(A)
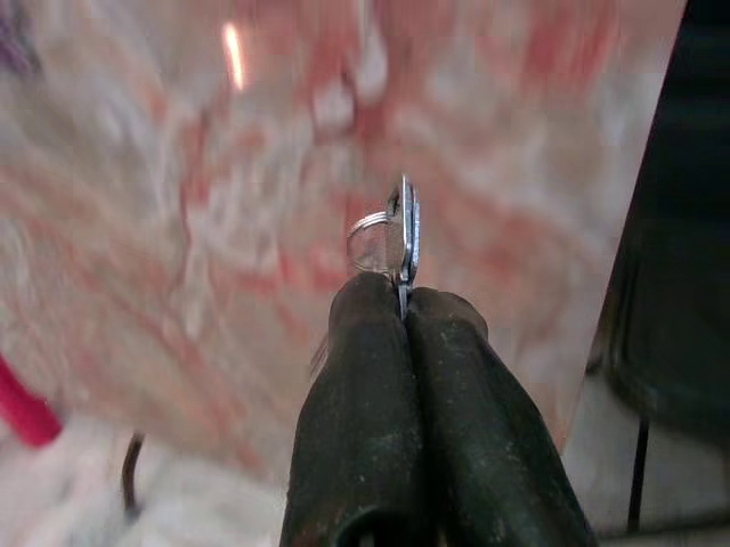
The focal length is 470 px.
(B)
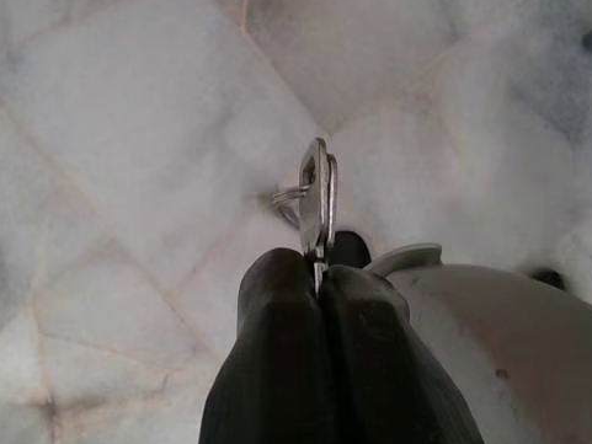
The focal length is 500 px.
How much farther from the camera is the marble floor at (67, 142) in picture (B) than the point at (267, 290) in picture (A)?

0.227 meters

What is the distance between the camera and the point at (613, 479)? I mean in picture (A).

0.853 meters

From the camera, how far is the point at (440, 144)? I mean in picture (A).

0.257 meters

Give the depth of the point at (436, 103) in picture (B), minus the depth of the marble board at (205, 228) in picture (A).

0.257 meters

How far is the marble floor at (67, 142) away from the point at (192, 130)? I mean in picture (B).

0.158 meters

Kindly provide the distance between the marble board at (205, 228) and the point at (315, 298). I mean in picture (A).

0.108 meters

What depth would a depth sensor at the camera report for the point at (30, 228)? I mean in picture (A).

0.506 meters

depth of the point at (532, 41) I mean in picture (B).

0.643 meters

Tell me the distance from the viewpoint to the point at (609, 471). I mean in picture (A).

0.843 meters

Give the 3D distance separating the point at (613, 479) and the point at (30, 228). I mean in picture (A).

0.997 meters

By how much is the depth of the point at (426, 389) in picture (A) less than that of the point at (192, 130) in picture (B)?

0.560 meters

